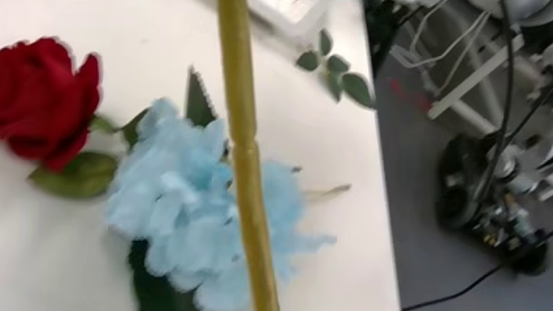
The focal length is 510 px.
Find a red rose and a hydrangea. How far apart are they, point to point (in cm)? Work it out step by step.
Red rose: at (38, 102), depth ~ 34.0 cm
Hydrangea: at (178, 189), depth ~ 33.7 cm
Gap across the image ~ 11.1 cm
Depth gap = 34.0 - 33.7 = 0.3 cm
Straight-line distance = sqrt(gap across the image**2 + depth gap**2) = sqrt(11.1**2 + 0.3**2) = 11.1 cm
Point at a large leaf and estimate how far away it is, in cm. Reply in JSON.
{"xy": [151, 296], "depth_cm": 36.4}
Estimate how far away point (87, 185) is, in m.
0.39
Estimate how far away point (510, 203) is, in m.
2.44
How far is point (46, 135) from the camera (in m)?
0.35
